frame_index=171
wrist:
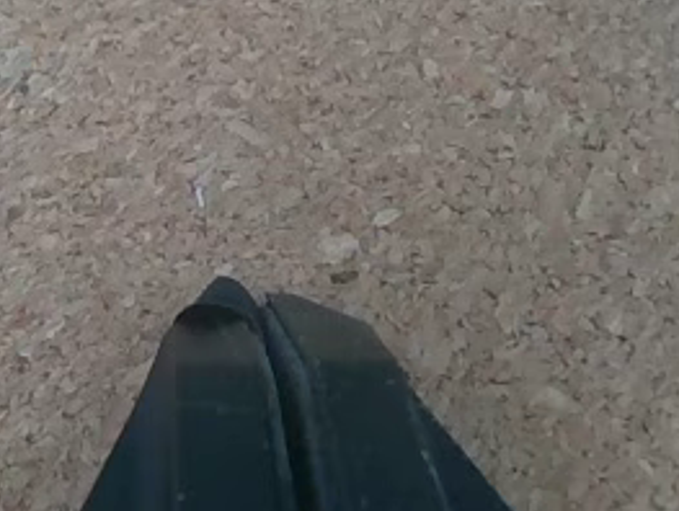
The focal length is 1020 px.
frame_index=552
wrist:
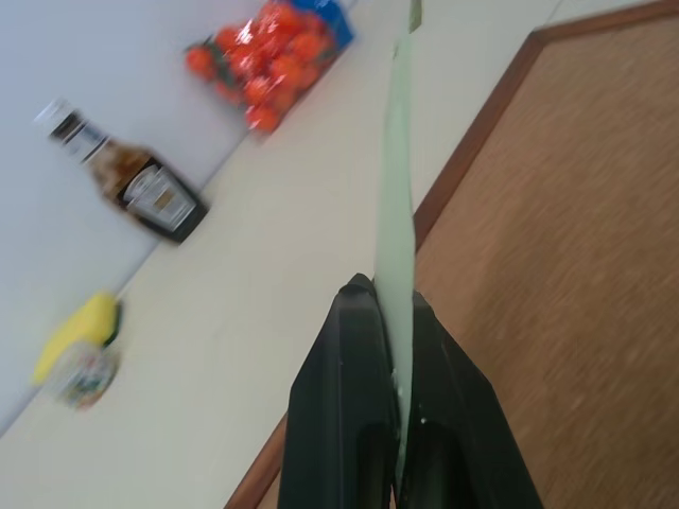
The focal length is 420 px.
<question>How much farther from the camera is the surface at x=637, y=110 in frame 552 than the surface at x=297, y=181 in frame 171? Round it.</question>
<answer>0.09 meters</answer>
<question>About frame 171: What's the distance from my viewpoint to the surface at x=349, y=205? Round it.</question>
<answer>roughly 0.12 meters</answer>
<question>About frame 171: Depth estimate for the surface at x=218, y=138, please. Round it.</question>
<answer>roughly 0.12 meters</answer>
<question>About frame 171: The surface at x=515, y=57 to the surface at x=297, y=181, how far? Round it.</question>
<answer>roughly 0.03 meters</answer>
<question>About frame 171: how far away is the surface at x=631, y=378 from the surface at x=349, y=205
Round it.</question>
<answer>roughly 0.03 meters</answer>
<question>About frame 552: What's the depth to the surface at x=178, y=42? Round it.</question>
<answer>roughly 0.53 meters</answer>
